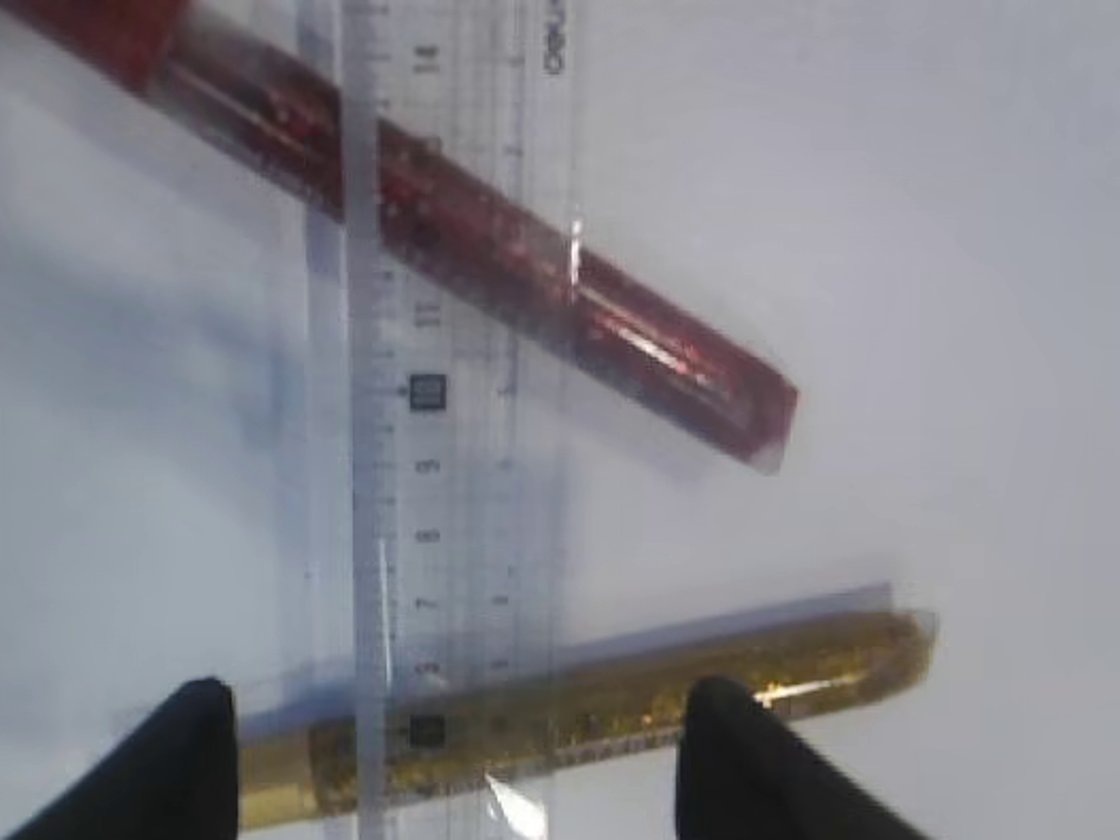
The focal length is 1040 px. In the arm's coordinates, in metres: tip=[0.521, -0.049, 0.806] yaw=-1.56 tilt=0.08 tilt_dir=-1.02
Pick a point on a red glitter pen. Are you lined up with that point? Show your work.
Red glitter pen: pixel (219, 79)
Spot straight below the gripper: (440, 595)
Error right in the picture ≈ -0.027 m
Error up in the picture ≈ 0.073 m
Picture right, in the arm's axes = (cos(yaw), sin(yaw)) = (cos(-1.56), sin(-1.56)) = (0.011, -1.000)
Picture up, in the arm's axes = (-sin(yaw), cos(yaw)) = (1.000, 0.011)
Move = error right × picture right + error up × picture up = -0.027 × (0.011, -1.000) + 0.073 × (1.000, 0.011) = (0.073, 0.028) m
New position = tip + move = (0.521, -0.049) + (0.073, 0.028) = (0.594, -0.021) m
Distance to move = √(0.073² + 0.028²) = 0.078 m
Lined up (within 0.02 m)? 0.078 ≥ 0.02, so no
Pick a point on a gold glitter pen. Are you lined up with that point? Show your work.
Gold glitter pen: pixel (844, 660)
Spot straight below the gripper: (440, 595)
Error right in the picture ≈ 0.060 m
Error up in the picture ≈ -0.008 m
Picture right, in the arm's axes = (cos(yaw), sin(yaw)) = (cos(-1.56), sin(-1.56)) = (0.011, -1.000)
Picture up, in the arm's axes = (-sin(yaw), cos(yaw)) = (1.000, 0.011)
Move = error right × picture right + error up × picture up = 0.060 × (0.011, -1.000) + (-0.008) × (1.000, 0.011) = (-0.007, -0.060) m
New position = tip + move = (0.521, -0.049) + (-0.007, -0.060) = (0.514, -0.109) m
Distance to move = √((-0.007)² + (-0.060)²) = 0.060 m
Lined up (within 0.02 m)? 0.060 ≥ 0.02, so no
